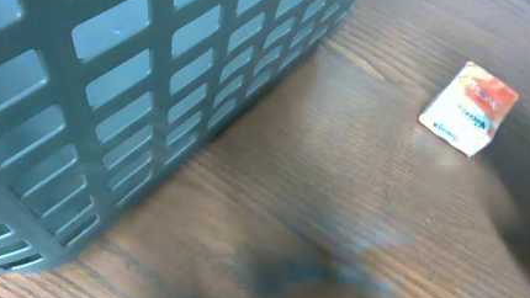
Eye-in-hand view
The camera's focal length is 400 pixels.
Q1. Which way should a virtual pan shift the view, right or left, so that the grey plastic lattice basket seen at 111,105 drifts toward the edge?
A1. right

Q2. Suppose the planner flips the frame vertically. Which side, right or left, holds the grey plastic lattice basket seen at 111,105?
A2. left

